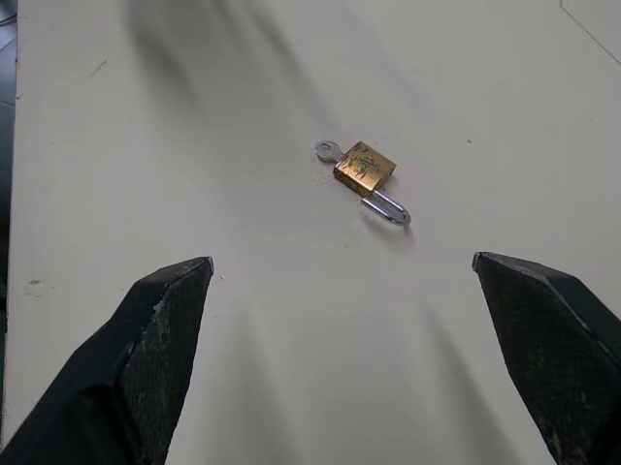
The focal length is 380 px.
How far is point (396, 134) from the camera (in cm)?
21.7
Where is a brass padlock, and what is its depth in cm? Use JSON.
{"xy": [363, 169], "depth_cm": 19.4}
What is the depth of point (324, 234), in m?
0.18
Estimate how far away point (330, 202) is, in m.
0.19
